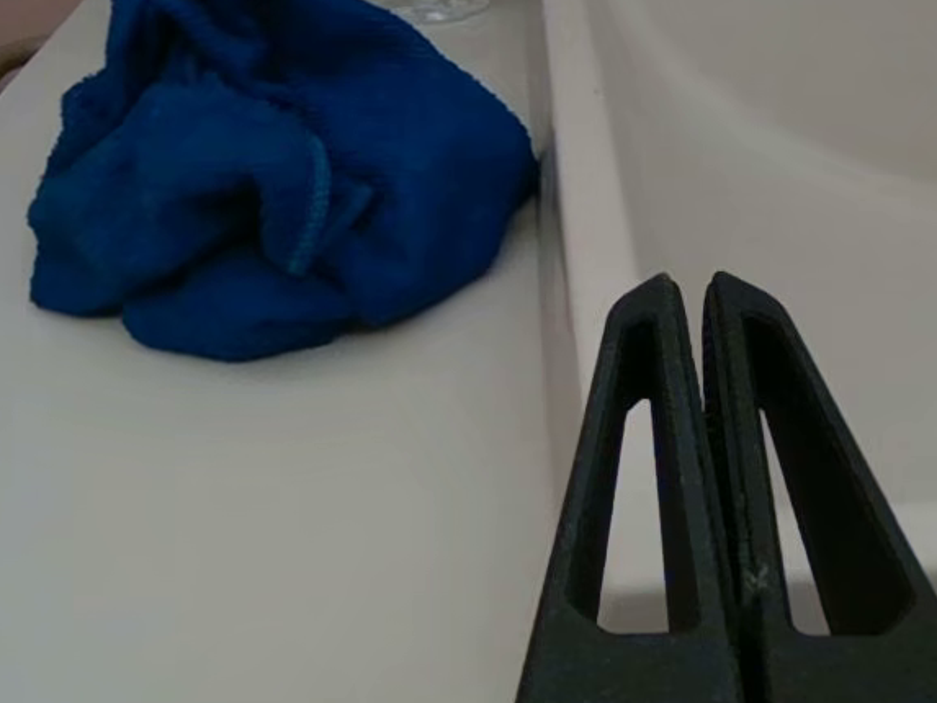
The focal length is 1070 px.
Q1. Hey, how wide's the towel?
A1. ~13.7 cm

